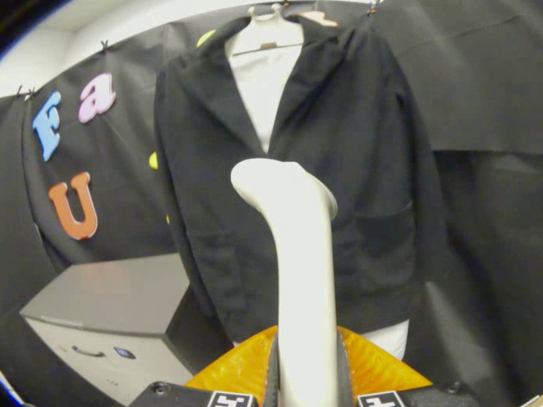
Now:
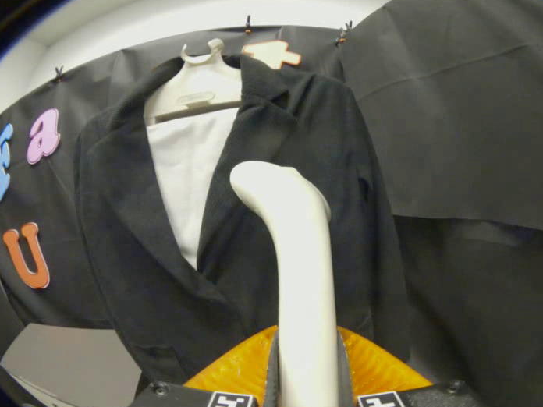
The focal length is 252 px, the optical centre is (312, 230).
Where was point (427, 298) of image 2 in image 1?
[463, 234]
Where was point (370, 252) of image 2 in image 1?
[409, 152]
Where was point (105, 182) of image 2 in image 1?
[197, 89]
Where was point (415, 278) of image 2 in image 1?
[451, 214]
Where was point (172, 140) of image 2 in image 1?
[251, 65]
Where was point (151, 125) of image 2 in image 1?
[232, 57]
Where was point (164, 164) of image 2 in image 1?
[245, 83]
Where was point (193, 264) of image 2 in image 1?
[267, 149]
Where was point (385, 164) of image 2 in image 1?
[421, 109]
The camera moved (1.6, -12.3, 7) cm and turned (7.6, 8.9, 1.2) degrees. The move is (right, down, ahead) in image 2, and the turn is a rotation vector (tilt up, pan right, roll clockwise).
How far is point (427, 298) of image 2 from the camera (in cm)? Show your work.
In image 1: (463, 234)
Lens distortion: too large to triangulate
Depth ≈ 62.3 cm
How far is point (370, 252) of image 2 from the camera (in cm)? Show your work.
In image 1: (409, 152)
Lens distortion: too large to triangulate
Depth ≈ 31.1 cm
